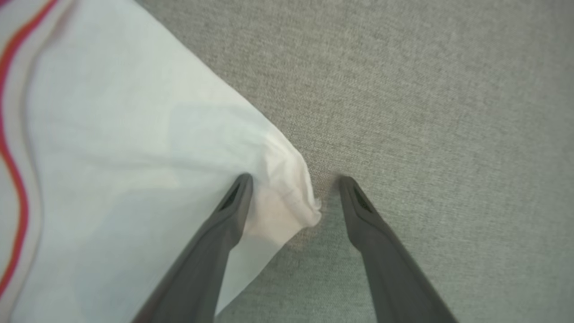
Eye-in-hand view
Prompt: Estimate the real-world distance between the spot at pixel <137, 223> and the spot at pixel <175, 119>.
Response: Roughly 4.4 centimetres in a straight line.

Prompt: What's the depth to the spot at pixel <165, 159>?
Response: Roughly 8.5 centimetres from the viewpoint.

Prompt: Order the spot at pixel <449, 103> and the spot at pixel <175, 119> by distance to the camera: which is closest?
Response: The spot at pixel <175, 119> sits closer.

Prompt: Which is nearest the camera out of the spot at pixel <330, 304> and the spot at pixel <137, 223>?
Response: The spot at pixel <137, 223> is nearer the lens.

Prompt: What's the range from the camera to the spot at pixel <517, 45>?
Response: I'd estimate 10.9 centimetres.

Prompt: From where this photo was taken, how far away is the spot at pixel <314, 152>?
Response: Close to 9.6 centimetres.

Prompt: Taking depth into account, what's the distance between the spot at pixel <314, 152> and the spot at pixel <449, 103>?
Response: Straight line: 7.2 centimetres.

